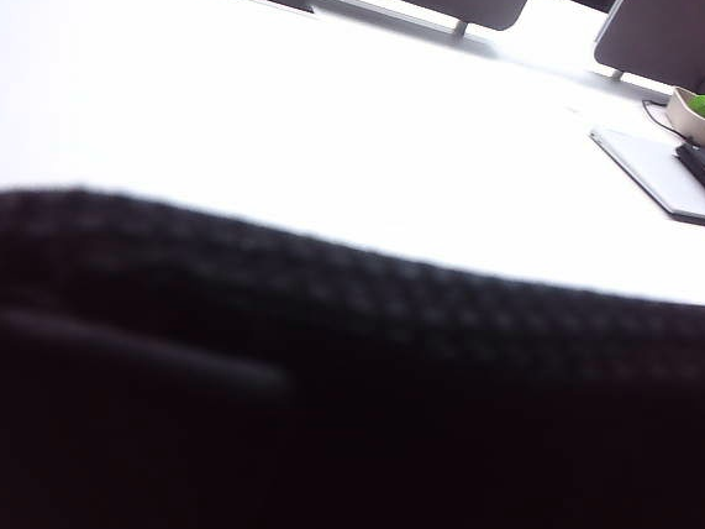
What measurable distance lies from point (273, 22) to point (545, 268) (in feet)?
1.640

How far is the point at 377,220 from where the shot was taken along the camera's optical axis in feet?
1.558

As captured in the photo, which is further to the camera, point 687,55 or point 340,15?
point 687,55

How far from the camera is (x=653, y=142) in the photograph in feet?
2.977

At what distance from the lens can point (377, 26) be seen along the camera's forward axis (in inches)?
35.36

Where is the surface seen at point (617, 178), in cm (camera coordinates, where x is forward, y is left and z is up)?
(73.6, -35.4, 11.5)

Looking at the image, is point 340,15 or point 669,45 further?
point 669,45

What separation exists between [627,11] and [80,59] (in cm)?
98.8

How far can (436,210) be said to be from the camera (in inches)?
20.42

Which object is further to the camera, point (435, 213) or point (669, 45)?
point (669, 45)

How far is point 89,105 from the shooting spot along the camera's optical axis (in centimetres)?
46.5

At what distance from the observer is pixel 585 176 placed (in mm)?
705

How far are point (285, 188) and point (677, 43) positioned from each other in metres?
1.042

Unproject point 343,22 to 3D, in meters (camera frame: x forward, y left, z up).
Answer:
(0.857, 0.013, 0.368)

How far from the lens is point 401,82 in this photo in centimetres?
74.4

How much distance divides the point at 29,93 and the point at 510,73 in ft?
2.455

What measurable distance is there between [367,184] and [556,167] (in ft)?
1.003

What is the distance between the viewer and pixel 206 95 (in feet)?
1.785

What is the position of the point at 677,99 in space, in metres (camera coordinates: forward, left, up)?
(1.065, -0.629, 0.320)

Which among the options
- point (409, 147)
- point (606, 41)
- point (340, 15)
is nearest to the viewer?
point (409, 147)

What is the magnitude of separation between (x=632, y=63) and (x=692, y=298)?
77.7 cm

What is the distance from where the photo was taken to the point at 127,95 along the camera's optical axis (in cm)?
49.6

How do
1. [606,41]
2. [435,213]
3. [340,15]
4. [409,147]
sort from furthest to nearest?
1. [606,41]
2. [340,15]
3. [409,147]
4. [435,213]
